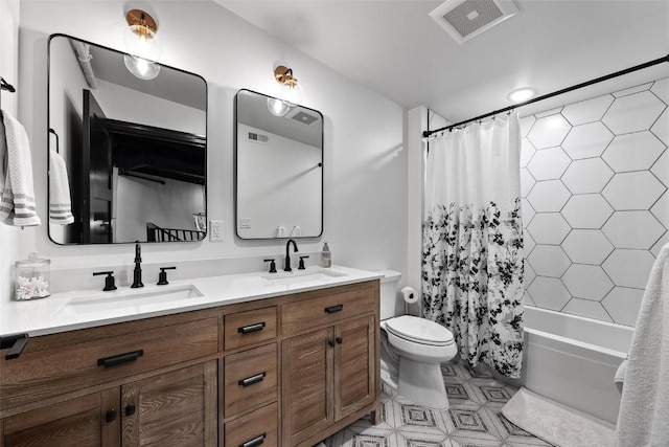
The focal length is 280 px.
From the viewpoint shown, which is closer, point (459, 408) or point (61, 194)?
point (61, 194)

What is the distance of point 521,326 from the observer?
197 centimetres

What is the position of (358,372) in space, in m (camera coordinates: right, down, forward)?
(0.13, 0.84, 1.56)

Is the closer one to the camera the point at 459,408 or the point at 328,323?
the point at 328,323

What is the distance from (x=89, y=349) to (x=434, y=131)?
2663 millimetres

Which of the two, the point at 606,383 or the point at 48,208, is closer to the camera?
the point at 48,208

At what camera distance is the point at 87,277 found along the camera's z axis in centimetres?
120

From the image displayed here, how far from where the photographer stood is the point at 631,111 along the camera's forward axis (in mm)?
2178

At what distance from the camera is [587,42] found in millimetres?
1722

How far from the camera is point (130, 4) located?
1307 mm

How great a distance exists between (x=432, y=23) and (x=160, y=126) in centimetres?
161

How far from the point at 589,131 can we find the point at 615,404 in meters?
2.06

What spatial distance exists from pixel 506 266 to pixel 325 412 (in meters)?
1.59

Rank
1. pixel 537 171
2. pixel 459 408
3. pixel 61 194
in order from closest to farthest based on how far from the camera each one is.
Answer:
pixel 61 194 → pixel 459 408 → pixel 537 171

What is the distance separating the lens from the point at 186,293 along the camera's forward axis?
1.30 meters

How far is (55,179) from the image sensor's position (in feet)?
3.65

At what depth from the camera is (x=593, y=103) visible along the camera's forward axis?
7.73 feet

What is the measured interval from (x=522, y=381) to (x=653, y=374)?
4.48 ft

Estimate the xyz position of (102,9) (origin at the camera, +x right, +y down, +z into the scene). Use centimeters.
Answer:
(-104, -96, 125)

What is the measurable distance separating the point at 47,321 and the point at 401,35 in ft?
6.99

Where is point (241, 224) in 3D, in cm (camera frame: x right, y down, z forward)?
(-55, 1, 164)

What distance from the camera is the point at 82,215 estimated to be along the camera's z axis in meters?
1.20

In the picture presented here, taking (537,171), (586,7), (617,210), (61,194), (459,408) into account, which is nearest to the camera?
(61,194)
